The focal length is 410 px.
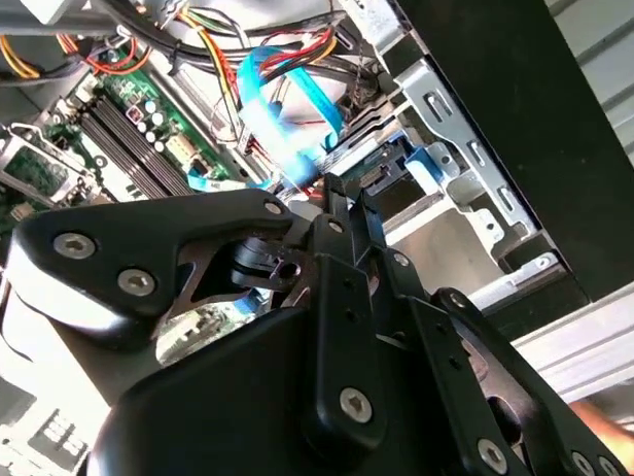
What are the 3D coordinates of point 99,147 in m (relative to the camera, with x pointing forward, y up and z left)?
(0.316, 0.071, 0.171)

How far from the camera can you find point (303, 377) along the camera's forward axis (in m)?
0.072

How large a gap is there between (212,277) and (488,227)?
4.72 inches

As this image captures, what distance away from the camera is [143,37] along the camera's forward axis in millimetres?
234

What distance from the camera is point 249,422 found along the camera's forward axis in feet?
0.202

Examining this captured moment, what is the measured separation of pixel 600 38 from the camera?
27.4 centimetres

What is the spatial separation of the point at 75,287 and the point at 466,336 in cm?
9.4

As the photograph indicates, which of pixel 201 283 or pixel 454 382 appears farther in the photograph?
pixel 201 283

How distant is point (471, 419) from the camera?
0.074m

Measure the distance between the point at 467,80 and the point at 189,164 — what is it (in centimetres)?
23.3

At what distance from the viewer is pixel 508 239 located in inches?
6.67

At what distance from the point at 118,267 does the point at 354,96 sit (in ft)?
0.751

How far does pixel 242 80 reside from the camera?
0.149m

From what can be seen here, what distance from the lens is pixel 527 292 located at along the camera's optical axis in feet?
0.550

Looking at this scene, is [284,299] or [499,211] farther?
[499,211]

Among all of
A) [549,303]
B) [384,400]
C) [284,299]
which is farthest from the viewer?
[549,303]

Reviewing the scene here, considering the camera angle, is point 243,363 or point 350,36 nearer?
point 243,363

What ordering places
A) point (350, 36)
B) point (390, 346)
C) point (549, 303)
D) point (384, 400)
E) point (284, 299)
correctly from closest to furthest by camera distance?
point (384, 400)
point (390, 346)
point (284, 299)
point (549, 303)
point (350, 36)

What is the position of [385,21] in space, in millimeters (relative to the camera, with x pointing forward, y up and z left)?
(133, 72, -23)

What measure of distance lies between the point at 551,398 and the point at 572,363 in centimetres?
36.2

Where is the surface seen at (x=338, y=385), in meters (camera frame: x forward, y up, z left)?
(0.067, -0.024, -0.003)

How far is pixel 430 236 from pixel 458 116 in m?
0.157

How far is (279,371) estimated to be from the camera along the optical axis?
0.072 m
